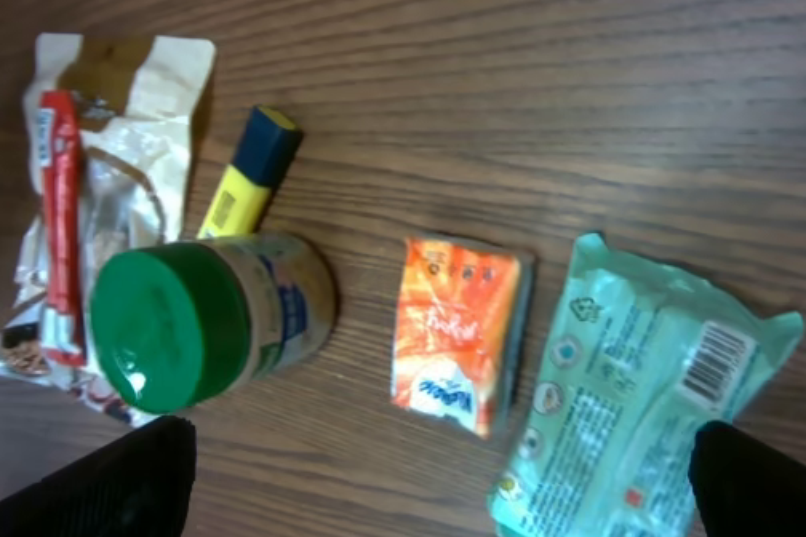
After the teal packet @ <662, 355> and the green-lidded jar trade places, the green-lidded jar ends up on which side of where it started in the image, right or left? Right.
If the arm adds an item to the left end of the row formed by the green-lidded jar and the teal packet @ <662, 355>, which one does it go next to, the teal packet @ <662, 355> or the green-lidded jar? The green-lidded jar.
